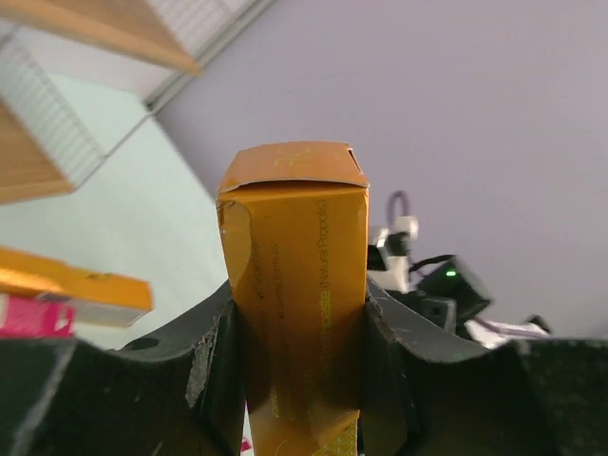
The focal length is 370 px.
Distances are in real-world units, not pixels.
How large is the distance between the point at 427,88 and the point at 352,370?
79.8 cm

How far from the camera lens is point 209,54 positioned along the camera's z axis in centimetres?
85.1

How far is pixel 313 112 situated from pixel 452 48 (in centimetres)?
31.9

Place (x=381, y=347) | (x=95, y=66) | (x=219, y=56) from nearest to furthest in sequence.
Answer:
(x=381, y=347)
(x=95, y=66)
(x=219, y=56)

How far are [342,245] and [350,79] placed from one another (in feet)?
2.630

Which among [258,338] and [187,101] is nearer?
[258,338]

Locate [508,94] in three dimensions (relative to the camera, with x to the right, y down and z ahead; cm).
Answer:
(41.5, -28.1, 75.8)

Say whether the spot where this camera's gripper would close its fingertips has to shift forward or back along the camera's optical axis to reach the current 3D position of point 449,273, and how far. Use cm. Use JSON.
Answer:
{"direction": "forward", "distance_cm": 22.2}

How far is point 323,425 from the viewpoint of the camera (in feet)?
0.383

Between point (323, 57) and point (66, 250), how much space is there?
64.2 cm

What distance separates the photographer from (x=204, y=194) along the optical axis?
838mm

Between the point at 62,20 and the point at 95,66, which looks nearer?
the point at 62,20

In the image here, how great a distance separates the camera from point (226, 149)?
2.955 ft

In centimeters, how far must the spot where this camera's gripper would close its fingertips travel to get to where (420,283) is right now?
27.3

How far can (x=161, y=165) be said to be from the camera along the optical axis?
2.457 feet

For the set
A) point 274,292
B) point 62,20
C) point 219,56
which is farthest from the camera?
point 219,56

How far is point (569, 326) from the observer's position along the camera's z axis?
2.682ft

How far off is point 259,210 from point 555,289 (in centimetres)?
92.1

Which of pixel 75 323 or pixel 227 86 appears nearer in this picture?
pixel 75 323

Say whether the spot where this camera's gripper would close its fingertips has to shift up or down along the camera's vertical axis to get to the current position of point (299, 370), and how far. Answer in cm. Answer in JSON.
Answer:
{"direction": "down", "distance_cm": 2.3}

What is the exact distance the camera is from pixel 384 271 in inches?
13.58

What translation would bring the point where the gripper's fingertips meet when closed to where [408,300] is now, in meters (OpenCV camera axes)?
(0.089, 0.042, 0.170)

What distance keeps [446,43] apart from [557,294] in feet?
1.944

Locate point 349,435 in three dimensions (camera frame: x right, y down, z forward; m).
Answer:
(0.014, 0.068, 0.122)

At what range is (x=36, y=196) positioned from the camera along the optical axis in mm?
447

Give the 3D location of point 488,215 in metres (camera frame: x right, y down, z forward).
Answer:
(0.397, -0.034, 0.809)

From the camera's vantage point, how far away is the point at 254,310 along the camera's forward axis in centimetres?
9.9
